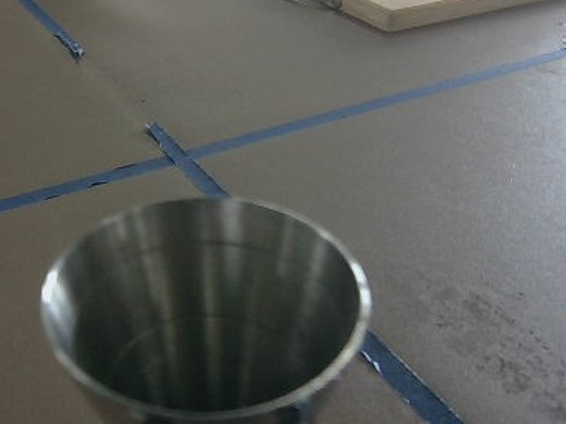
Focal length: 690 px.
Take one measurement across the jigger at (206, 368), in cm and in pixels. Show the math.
Physical span ≈ 5.7 cm
Endpoints: (45, 284), (311, 423)
Span in the image = √((311 - 45)² + (423 - 284)²) = 300 px
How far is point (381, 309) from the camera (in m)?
0.266
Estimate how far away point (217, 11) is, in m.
0.554
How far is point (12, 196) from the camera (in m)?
0.334
